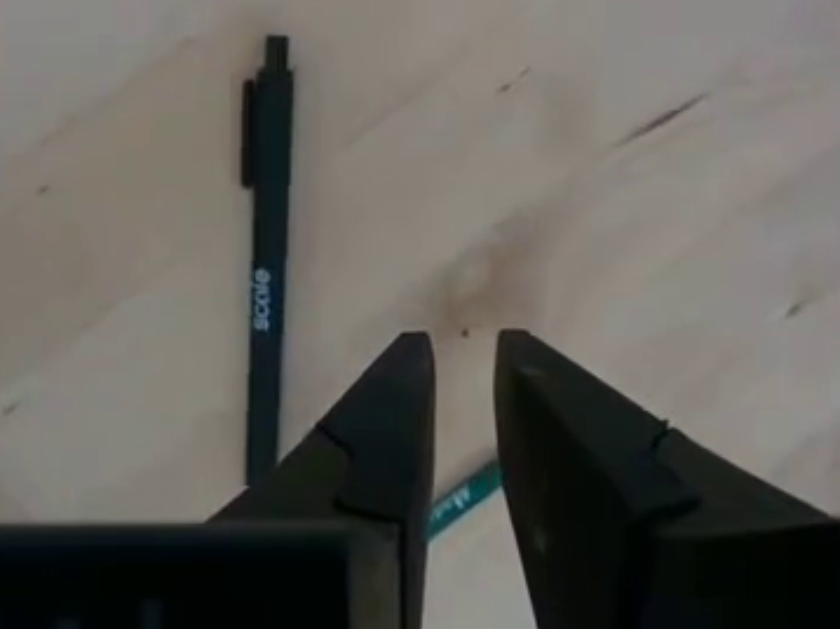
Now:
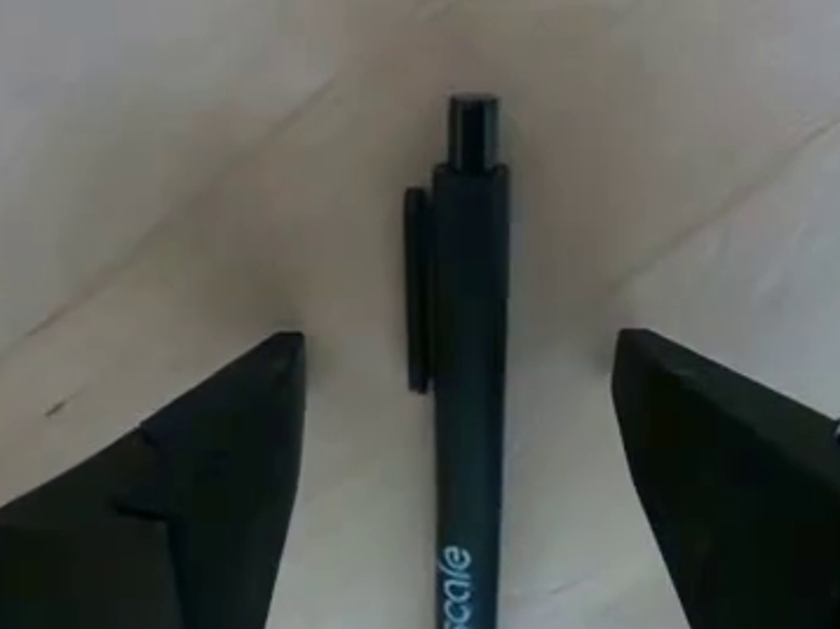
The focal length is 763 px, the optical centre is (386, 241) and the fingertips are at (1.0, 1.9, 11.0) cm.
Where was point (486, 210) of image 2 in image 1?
[284, 95]
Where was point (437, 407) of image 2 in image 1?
[255, 200]
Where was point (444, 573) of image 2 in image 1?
[255, 288]
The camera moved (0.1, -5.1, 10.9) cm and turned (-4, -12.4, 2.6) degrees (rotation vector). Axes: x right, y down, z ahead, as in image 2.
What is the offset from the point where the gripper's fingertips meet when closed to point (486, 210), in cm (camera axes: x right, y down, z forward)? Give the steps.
Same point in image 1: (284, 95)
Lens distortion: small
Without the rotation = (284, 95) rotated by (4, 12.4, -2.6) degrees = (442, 41)
Parallax in y = 41 - 210 = -169 px
Pixels from centre = 41 - 241 = -200 px
Depth = (focal length * move down - pixels from centre * move ahead) / parallax = (763 * (-5.1) - (-200) * 10.9) / (-169) = (-3891.3 - (-2180)) / (-169) = -1711.3 / (-169) = 10.1 cm
Right of the camera = (x - centre x) * depth / focal length = (486 - 386) * 10.1 / 763 = 1.3 cm
Down from the camera = (y - centre y) * depth / focal length = (210 - 241) * 10.1 / 763 = -0.4 cm
From the fingertips = (right, down, depth) - fingertips = (1.3, -0.4, 10.1) - (1.0, 1.9, 11.0) = (0.3, -2.3, -0.9) cm
Between the fingers? no
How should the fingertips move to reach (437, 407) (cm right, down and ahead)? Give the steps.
Same point in image 1: (255, 200)
Lens distortion: small
Without the rotation = (255, 200) rotated by (4, 12.4, -2.6) degrees = (418, 149)
Parallax in y = 149 - 407 = -258 px
Pixels from centre = 149 - 241 = -92 px
Depth = (focal length * move down - pixels from centre * move ahead) / parallax = (763 * (-5.1) - (-92) * 10.9) / (-258) = (-3891.3 - (-1002.8)) / (-258) = -2888.5 / (-258) = 11.2 cm
Right of the camera = (x - centre x) * depth / focal length = (437 - 386) * 11.2 / 763 = 0.7 cm
Down from the camera = (y - centre y) * depth / focal length = (407 - 241) * 11.2 / 763 = 2.4 cm
From the fingertips = (right, down, depth) - fingertips = (0.7, 2.4, 11.2) - (1.0, 1.9, 11.0) = (-0.3, 0.5, 0.2) cm
Between the fingers? yes
